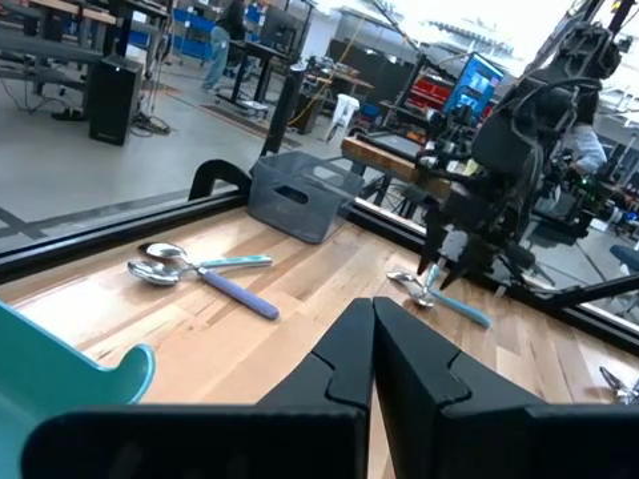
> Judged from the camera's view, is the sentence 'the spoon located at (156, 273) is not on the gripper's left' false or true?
false
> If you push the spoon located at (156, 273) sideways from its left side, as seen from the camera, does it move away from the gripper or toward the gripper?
toward the gripper
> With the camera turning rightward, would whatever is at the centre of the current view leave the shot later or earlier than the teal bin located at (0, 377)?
later
